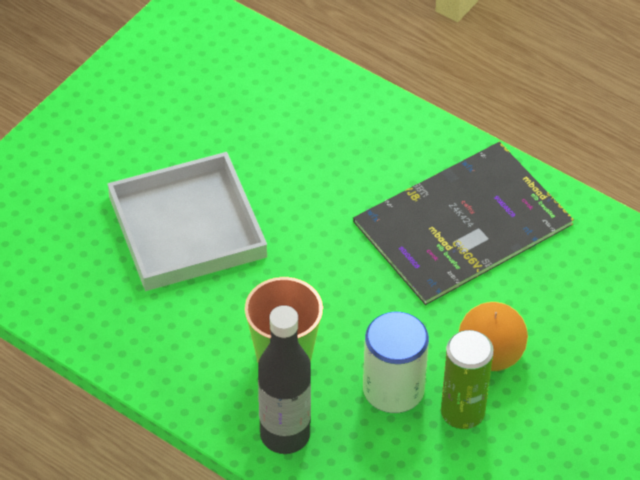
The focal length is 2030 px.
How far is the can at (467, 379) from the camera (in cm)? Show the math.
Real size ~ 5.0 cm
Endpoints: (444, 377), (488, 382)
Apparent size = sqrt((488 - 444)**2 + (382 - 377)**2) = 44 px
Depth = focal length * real size / apparent size = 2030 * 5.0 / 44 = 230.7 cm
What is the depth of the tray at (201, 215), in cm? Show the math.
Real size ~ 16.2 cm
Endpoints: (125, 237), (248, 203)
Apparent size = sqrt((248 - 125)**2 + (237 - 203)**2) = 128 px
Depth = focal length * real size / apparent size = 2030 * 16.2 / 128 = 256.9 cm
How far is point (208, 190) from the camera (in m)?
2.605
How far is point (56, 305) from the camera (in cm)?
249.4
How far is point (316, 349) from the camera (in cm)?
245.6
